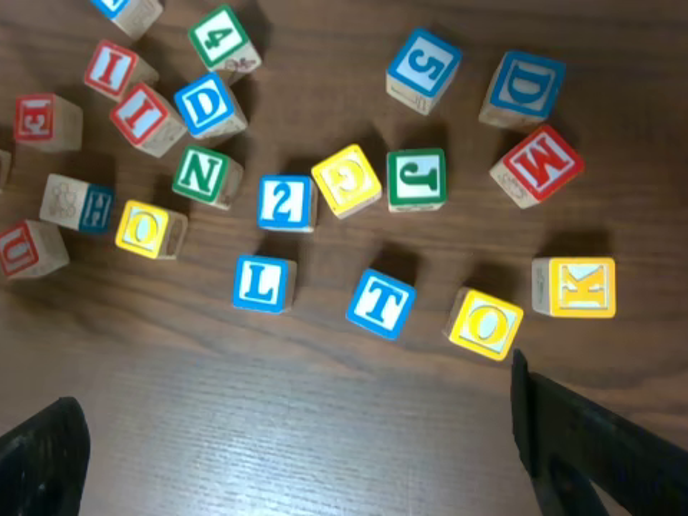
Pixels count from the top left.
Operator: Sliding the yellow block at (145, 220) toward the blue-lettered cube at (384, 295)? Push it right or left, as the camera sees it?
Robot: Right
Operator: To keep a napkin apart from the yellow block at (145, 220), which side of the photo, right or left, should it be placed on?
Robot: Right
